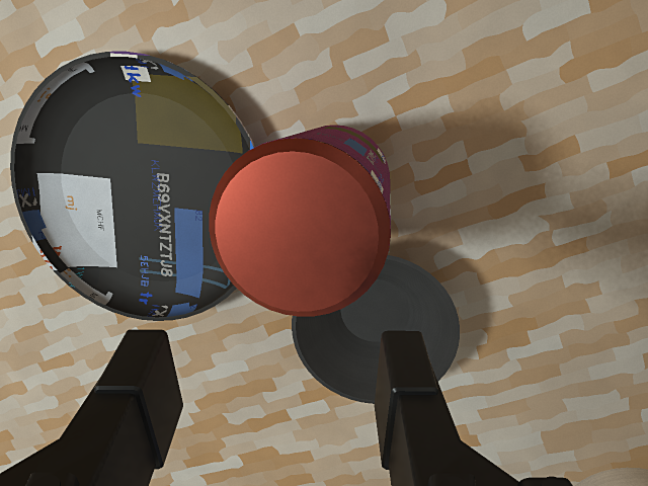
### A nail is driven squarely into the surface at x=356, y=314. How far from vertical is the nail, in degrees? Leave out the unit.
0

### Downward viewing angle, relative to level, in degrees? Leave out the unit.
71

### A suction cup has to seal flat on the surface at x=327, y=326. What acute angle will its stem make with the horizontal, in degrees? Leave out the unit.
41

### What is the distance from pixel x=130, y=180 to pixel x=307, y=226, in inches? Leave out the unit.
7.2

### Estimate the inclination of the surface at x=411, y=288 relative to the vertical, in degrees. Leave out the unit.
41

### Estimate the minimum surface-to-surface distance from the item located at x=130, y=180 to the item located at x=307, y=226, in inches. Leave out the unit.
0.2

